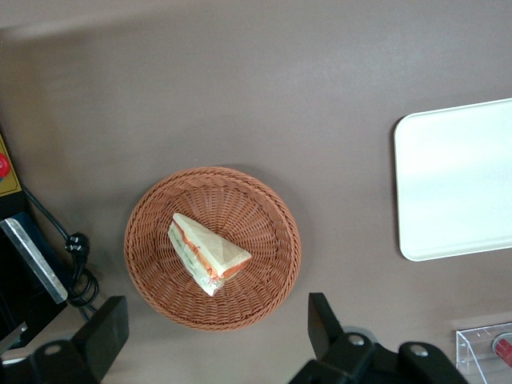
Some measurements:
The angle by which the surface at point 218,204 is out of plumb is 84 degrees.
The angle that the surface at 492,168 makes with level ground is 0 degrees.
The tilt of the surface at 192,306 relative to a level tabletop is 56 degrees.
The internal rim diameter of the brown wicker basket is 27.3cm.
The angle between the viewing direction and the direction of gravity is 13 degrees.
